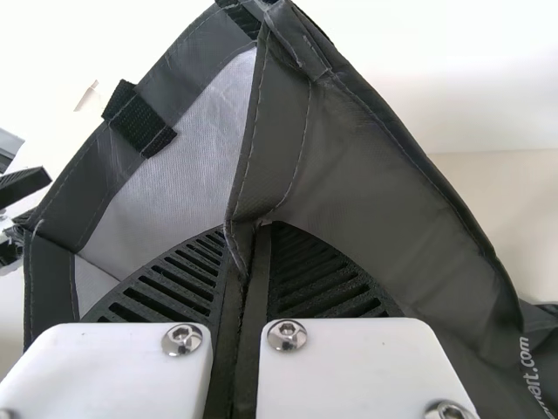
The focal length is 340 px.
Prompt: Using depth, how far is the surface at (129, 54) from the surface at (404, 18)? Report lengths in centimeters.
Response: Somewhere around 46.5 centimeters.

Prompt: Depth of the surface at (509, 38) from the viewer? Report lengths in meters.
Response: Estimated at 0.295 meters.

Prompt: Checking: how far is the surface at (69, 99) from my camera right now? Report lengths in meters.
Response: It's 0.719 meters away.

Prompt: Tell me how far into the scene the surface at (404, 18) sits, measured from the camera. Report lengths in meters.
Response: Looks like 0.317 meters.

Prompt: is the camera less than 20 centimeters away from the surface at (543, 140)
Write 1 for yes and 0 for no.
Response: 0

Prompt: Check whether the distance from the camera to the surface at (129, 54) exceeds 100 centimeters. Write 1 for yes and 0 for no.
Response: 0

